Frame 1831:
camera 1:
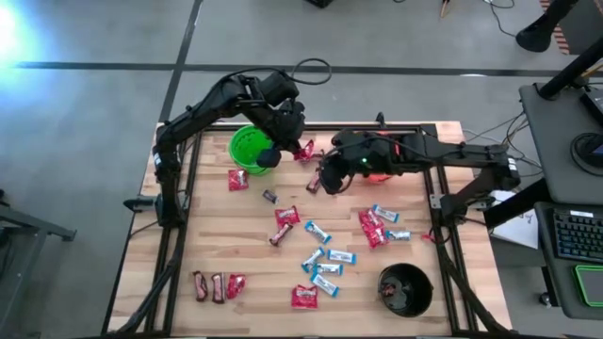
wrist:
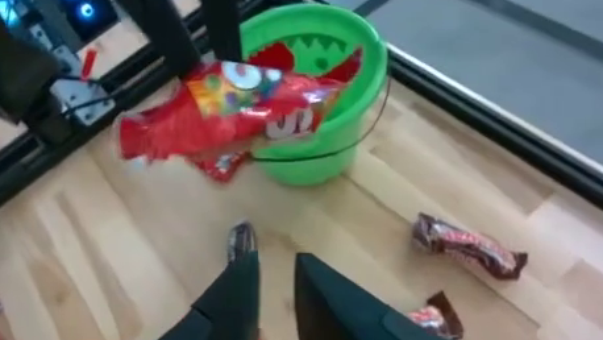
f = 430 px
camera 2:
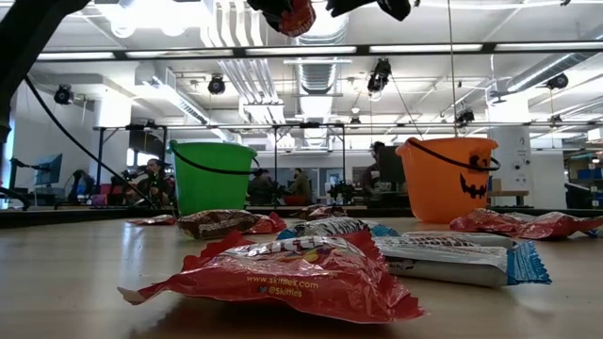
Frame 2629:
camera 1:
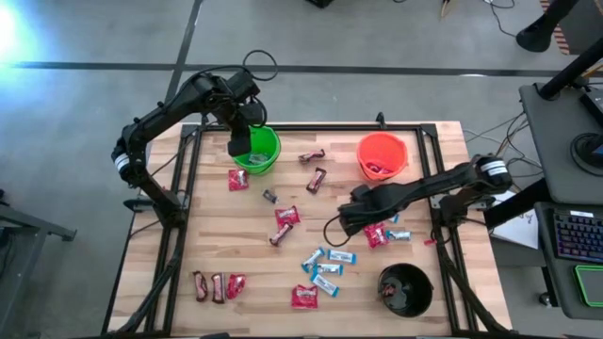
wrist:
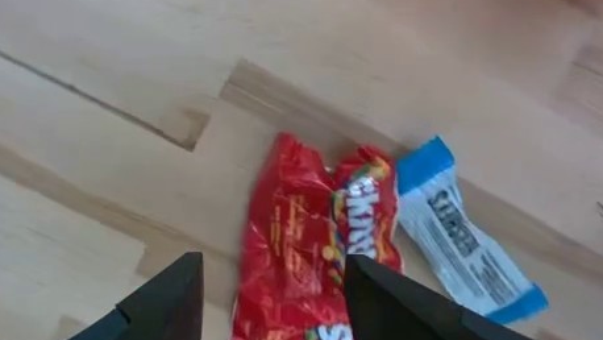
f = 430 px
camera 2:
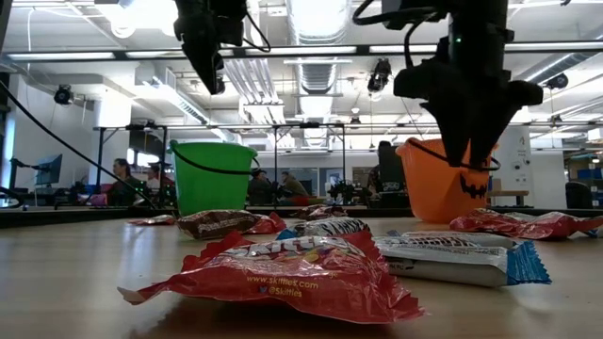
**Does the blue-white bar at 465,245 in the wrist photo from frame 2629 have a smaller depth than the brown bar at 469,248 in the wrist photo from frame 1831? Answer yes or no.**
Yes.

